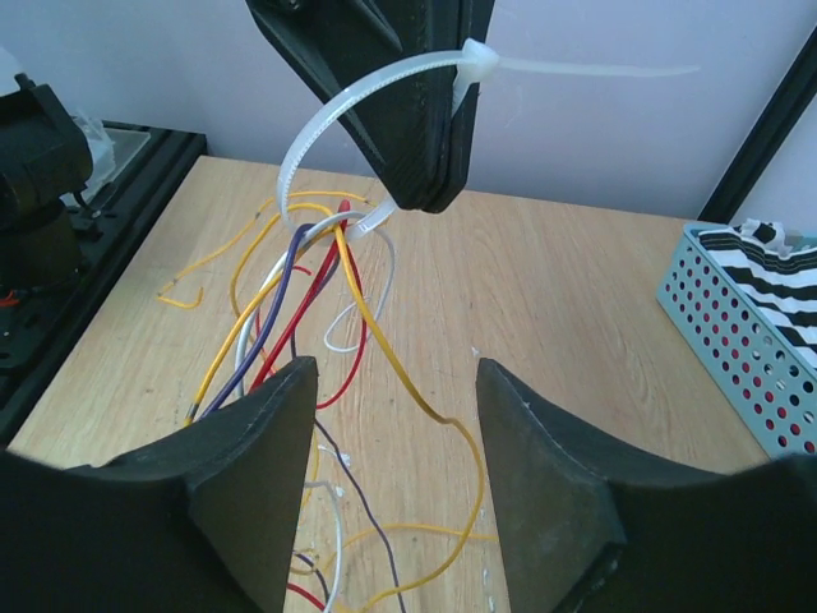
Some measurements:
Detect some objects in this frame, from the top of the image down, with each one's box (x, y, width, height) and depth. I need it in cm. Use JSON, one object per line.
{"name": "black and white striped cloth", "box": [698, 220, 119, 148], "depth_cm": 48.4}
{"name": "light blue plastic basket", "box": [657, 223, 160, 234], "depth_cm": 38.3}

